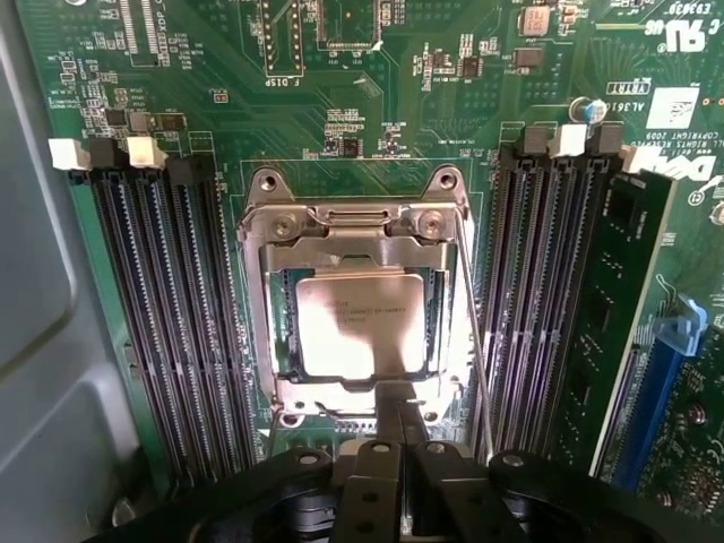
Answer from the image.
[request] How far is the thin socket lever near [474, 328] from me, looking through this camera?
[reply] 16.1 cm
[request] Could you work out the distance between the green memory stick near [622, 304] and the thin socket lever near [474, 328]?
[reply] 4.9 cm
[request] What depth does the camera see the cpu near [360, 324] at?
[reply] 15.3 cm
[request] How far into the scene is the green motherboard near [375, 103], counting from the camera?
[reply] 13.1 cm
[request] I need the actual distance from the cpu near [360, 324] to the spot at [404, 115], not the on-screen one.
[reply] 6.9 cm
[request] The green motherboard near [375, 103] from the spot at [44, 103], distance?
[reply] 9.7 cm
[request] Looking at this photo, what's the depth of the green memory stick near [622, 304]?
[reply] 13.0 cm
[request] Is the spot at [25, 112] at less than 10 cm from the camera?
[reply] no
